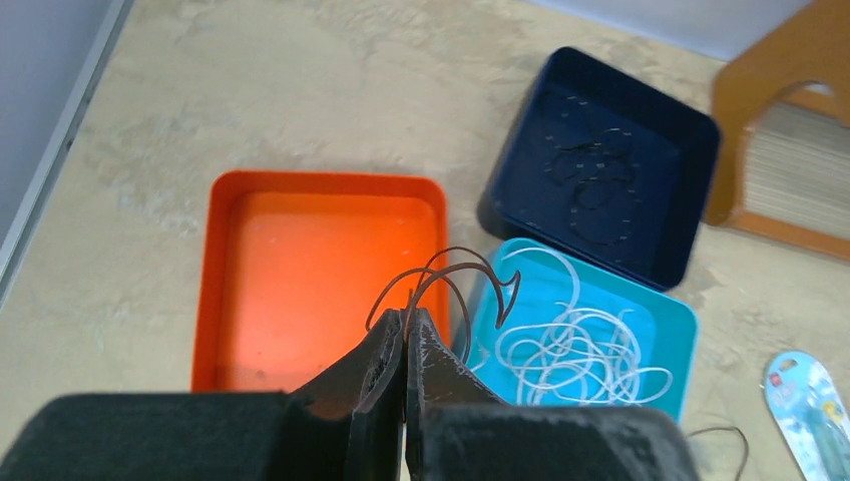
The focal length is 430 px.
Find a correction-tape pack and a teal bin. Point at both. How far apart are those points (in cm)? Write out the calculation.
Correction-tape pack: at (804, 400), depth: about 42.3 cm
Teal bin: at (660, 320), depth: about 40.6 cm
Gap in the image plane: about 17.5 cm
Depth gap = 42.3 - 40.6 = 1.7 cm
Distance = sqrt(gap in the image plane^2 + depth gap^2) = sqrt(17.5^2 + 1.7^2) = 17.6 cm
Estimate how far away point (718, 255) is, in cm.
44.5
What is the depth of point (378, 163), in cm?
40.8
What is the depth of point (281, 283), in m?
0.37
